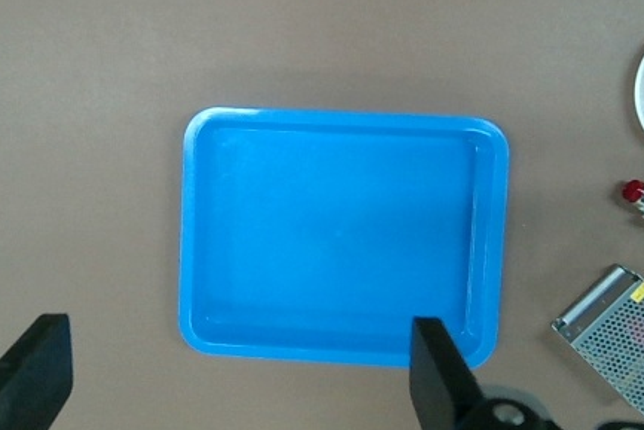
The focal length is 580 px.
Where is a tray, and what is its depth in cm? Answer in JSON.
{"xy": [333, 228], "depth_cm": 62.7}
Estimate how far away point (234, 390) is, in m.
0.641
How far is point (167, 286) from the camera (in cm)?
63.9
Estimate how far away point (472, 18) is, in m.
0.611
